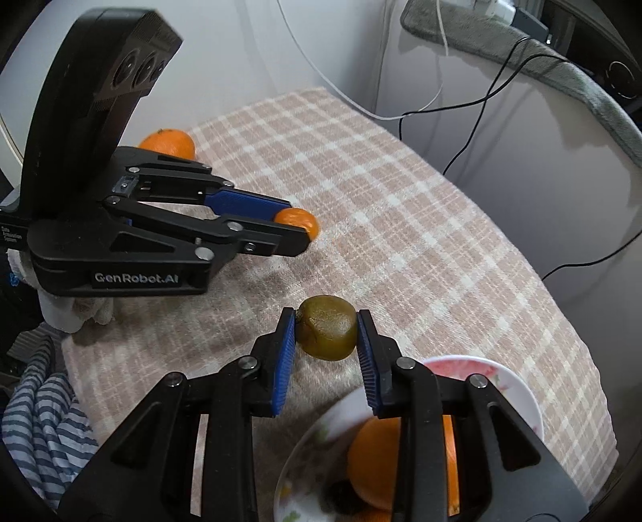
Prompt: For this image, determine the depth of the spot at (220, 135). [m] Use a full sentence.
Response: The distance between the lens and the spot at (220, 135) is 0.270m.

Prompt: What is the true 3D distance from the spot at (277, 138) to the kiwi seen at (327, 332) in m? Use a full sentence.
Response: Measured in 3D, the distance from the spot at (277, 138) to the kiwi seen at (327, 332) is 0.236m.

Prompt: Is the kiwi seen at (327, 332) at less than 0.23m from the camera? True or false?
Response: True.

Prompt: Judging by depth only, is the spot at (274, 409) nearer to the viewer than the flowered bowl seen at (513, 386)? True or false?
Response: True.

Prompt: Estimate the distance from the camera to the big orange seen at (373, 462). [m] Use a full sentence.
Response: In camera coordinates, the big orange seen at (373, 462) has a depth of 0.076m.

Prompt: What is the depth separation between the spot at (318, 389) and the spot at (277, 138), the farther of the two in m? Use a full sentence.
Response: The spot at (277, 138) is more remote from the camera than the spot at (318, 389) by 0.123m.

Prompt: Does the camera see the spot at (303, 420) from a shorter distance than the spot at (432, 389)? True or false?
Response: False.

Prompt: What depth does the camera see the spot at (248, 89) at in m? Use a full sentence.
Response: The depth of the spot at (248, 89) is 0.299m.

